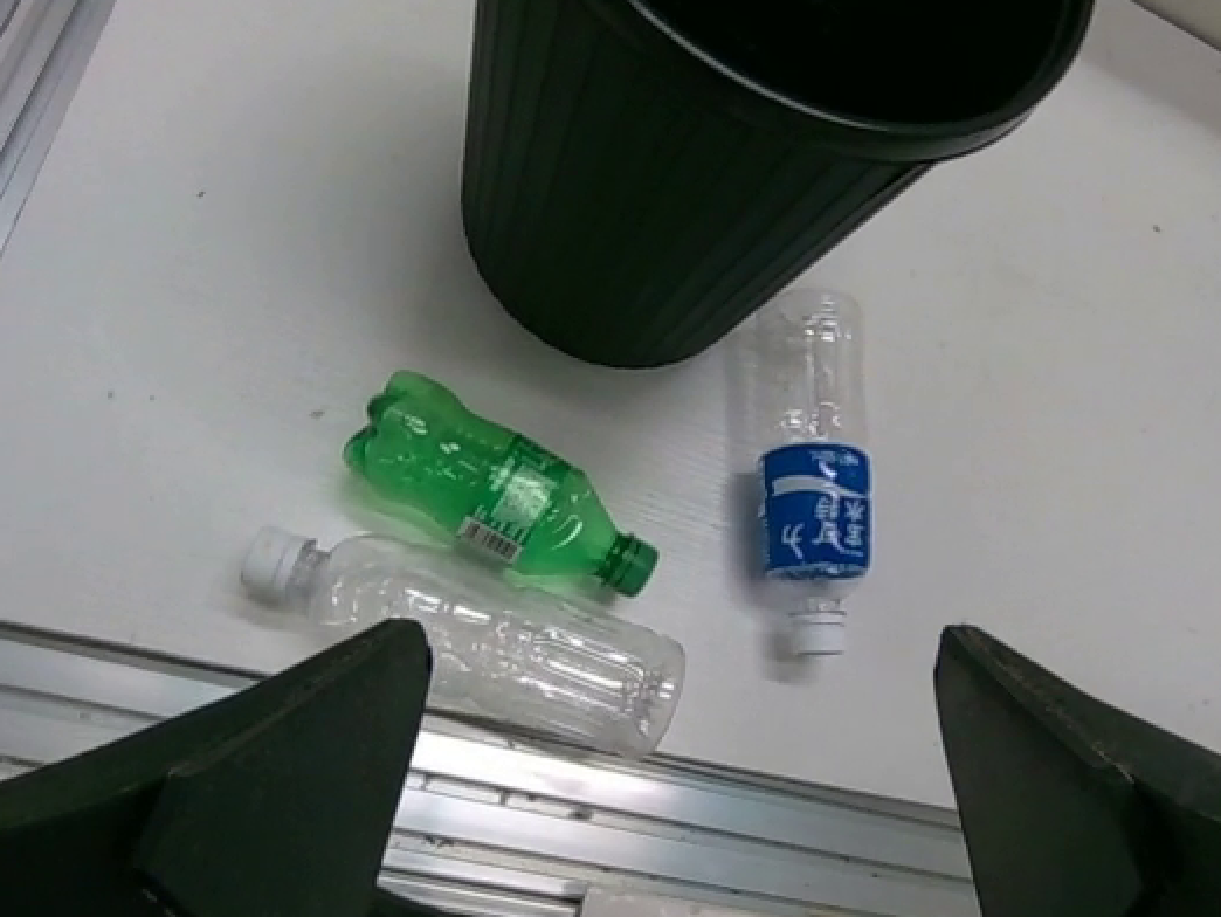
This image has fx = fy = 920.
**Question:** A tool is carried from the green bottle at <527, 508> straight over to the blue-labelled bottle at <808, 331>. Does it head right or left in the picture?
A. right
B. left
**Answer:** A

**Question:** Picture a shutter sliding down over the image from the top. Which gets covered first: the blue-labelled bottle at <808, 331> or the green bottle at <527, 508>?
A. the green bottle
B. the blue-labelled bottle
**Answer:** B

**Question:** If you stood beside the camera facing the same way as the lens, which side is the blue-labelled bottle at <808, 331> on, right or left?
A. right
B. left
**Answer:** A

